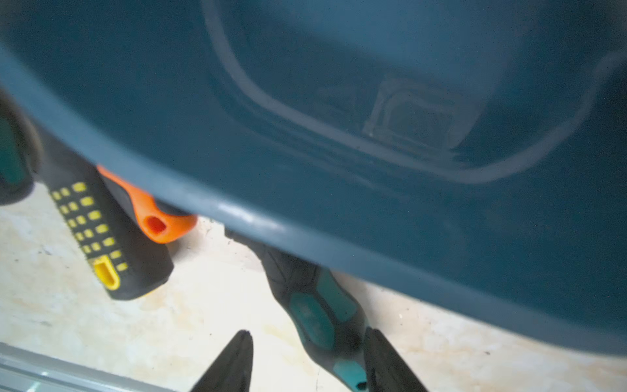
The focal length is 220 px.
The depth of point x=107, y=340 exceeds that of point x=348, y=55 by 74 millimetres.
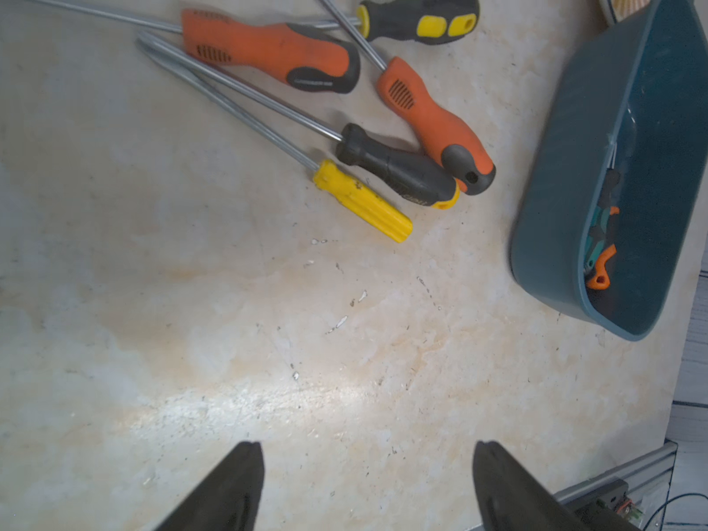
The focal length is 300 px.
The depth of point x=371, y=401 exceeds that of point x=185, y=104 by 63 millimetres.
